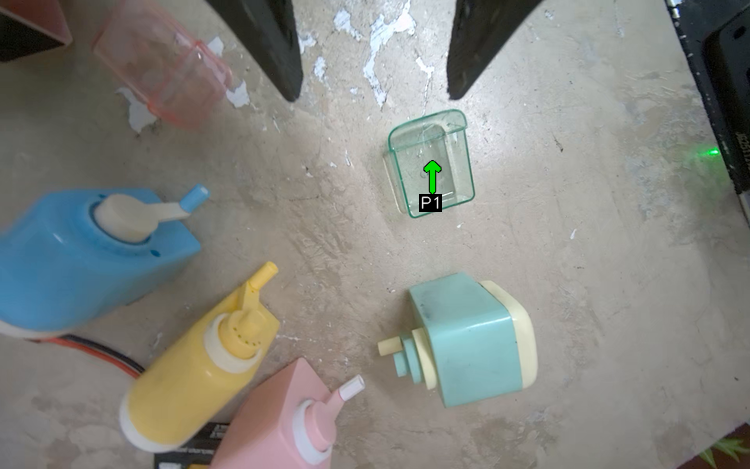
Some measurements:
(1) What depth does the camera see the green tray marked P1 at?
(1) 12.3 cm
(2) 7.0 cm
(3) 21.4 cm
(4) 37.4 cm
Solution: (3)
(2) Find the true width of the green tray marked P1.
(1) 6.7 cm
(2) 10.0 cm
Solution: (1)
